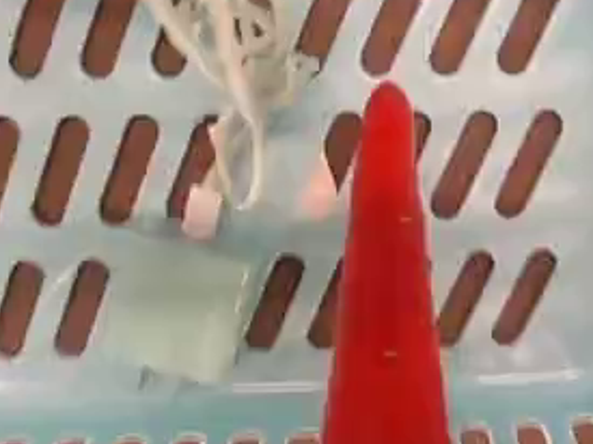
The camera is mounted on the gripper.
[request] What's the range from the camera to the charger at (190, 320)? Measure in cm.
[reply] 28
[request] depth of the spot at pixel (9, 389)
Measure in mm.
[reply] 306
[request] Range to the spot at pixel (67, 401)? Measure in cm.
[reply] 30
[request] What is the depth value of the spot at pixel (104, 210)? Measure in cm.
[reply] 29
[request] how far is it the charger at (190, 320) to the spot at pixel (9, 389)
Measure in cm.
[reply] 8
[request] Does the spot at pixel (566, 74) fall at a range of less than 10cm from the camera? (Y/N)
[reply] N
